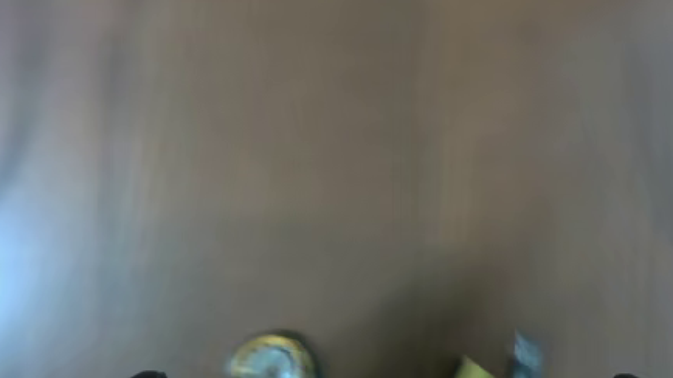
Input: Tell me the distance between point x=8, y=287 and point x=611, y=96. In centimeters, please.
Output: Best guess: 44.8cm.
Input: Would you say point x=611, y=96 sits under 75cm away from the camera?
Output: yes
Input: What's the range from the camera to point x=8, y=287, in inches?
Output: I'd say 10.0in.
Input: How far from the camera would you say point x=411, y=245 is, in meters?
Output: Looks like 0.330m.
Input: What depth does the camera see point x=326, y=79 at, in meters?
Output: 0.333m.
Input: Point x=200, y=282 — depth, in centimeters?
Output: Its depth is about 28.3cm.
